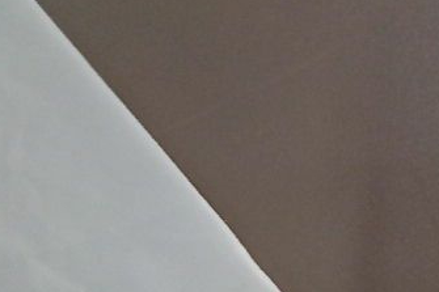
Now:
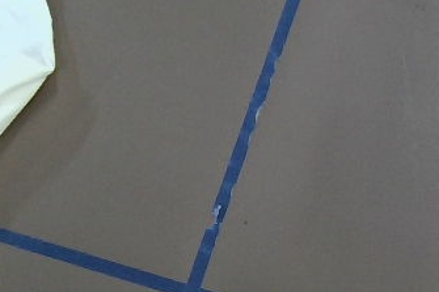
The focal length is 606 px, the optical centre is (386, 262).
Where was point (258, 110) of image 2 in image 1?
out of view
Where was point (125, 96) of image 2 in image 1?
out of view
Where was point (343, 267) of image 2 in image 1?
out of view
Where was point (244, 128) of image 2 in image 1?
out of view
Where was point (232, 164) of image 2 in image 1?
out of view
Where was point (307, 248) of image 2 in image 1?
out of view
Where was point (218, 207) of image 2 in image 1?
out of view
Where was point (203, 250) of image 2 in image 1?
out of view
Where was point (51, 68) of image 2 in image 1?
out of view
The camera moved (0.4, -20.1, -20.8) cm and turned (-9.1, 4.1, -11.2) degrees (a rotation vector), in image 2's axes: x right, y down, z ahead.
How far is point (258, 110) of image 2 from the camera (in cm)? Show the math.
Match in image 1: out of view, so can't triangulate
Estimated depth ~ 43.2 cm
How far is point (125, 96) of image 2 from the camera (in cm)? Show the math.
Match in image 1: out of view, so can't triangulate
Estimated depth ~ 43.8 cm
